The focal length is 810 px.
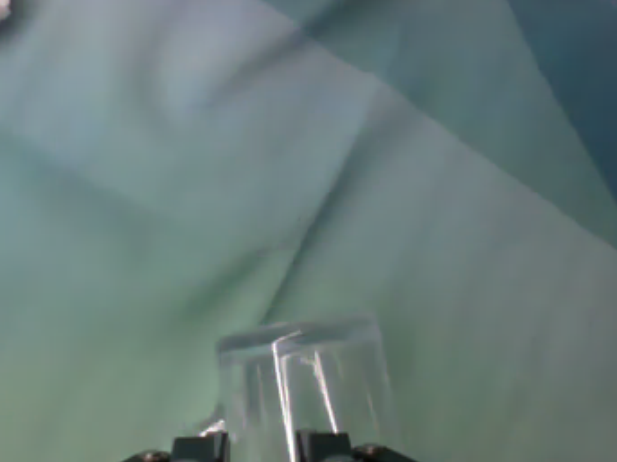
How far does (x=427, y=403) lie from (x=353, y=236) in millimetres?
90

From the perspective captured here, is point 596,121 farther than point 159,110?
Yes

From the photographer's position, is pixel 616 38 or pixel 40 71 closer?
pixel 40 71

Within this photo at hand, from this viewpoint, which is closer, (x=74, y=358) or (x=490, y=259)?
(x=74, y=358)

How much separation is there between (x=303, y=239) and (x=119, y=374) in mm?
108

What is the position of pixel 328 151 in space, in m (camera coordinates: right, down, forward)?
(0.010, -0.039, 0.403)

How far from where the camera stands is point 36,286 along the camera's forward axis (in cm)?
37.0

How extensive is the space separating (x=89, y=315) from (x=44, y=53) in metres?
0.125

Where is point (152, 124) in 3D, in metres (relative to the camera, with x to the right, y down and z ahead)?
(-0.075, -0.051, 0.386)

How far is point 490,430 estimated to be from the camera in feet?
1.347

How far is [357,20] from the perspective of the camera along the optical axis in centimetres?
40.8

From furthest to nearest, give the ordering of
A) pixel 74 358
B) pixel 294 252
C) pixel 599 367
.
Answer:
pixel 599 367 > pixel 294 252 > pixel 74 358

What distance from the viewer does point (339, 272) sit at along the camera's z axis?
400mm

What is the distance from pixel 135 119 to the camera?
384mm

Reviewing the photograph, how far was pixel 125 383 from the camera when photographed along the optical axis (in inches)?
14.80

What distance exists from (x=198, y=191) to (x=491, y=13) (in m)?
0.178

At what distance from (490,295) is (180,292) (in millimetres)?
156

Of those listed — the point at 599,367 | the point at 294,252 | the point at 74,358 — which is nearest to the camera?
the point at 74,358

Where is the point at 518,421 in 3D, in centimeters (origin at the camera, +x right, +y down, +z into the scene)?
(10.5, 9.6, 41.4)

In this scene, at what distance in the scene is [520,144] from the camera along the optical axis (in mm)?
424

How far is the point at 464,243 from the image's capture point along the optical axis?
41.5 cm

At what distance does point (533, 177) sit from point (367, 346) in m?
0.124

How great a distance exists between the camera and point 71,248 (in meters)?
0.374
